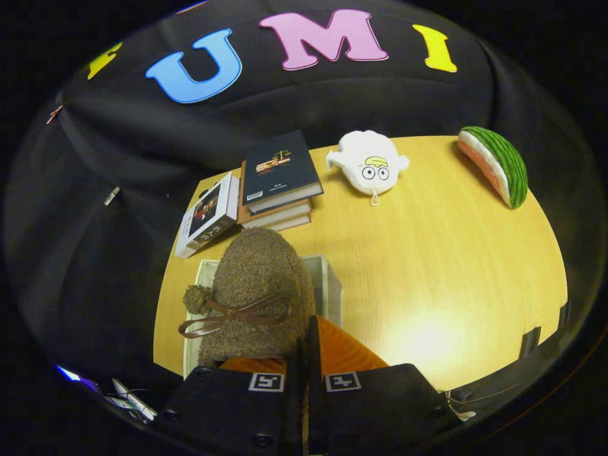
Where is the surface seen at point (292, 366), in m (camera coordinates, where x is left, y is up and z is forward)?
(0.006, -0.075, 0.078)

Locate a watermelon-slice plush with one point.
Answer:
(496, 166)

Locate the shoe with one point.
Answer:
(256, 291)

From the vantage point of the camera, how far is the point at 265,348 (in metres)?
0.09

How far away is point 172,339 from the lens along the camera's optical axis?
1.252ft

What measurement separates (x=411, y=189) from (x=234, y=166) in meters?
0.66

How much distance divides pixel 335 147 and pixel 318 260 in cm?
59.2

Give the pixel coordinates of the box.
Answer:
[329,285]

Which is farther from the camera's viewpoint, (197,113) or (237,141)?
(237,141)

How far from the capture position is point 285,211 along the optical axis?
1.455 feet

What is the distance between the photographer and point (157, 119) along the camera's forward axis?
50.9 cm

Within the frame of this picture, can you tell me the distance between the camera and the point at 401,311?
314mm

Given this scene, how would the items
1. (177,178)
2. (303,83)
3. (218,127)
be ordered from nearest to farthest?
(303,83), (218,127), (177,178)

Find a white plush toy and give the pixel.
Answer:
(367,166)

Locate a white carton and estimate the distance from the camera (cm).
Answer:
[208, 215], 47.4 cm

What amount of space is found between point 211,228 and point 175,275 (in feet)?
0.76

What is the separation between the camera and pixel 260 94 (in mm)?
534

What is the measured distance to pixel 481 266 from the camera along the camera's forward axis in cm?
29.9

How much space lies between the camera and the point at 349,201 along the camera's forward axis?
1.629ft

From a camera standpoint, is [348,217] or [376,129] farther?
[376,129]

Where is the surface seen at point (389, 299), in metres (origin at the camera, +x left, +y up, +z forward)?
(-0.157, -0.148, 0.336)

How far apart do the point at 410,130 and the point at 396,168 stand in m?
0.44
